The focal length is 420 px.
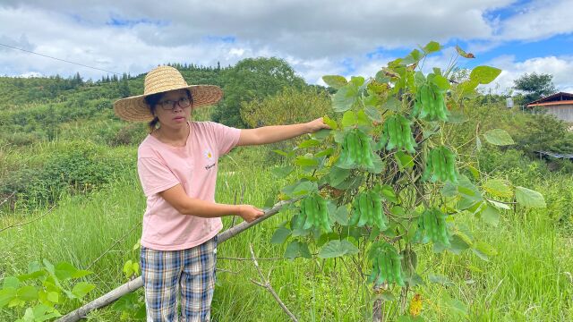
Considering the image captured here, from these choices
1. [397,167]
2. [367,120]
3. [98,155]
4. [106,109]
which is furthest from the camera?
[106,109]

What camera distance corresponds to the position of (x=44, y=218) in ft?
12.3

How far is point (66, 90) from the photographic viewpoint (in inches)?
1293

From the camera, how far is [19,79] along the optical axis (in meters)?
34.6

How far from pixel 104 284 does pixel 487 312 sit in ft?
7.14

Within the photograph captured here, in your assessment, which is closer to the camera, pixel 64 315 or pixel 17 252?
pixel 64 315

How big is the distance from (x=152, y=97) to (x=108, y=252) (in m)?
1.36

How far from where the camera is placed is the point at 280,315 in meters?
2.20

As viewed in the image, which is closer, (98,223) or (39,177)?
(98,223)

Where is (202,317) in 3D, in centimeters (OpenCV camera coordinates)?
(-41, 78, 208)

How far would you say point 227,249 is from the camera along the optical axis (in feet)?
9.22

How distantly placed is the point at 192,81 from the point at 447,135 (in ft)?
87.7

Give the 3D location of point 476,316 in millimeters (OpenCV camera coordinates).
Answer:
(890, 726, 1974)

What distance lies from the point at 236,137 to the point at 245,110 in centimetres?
971

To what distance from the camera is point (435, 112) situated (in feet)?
2.93

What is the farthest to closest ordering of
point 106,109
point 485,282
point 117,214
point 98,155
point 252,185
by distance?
point 106,109
point 98,155
point 252,185
point 117,214
point 485,282

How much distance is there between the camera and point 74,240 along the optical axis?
2.88m

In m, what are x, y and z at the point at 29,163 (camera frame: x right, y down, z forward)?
(-6.33, 0.06, 10.38)

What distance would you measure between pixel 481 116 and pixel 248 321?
18.3 feet

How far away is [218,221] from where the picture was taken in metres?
2.07

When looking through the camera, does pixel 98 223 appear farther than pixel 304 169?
Yes

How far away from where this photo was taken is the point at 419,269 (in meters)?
2.62

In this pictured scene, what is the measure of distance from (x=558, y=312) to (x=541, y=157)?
38.6ft
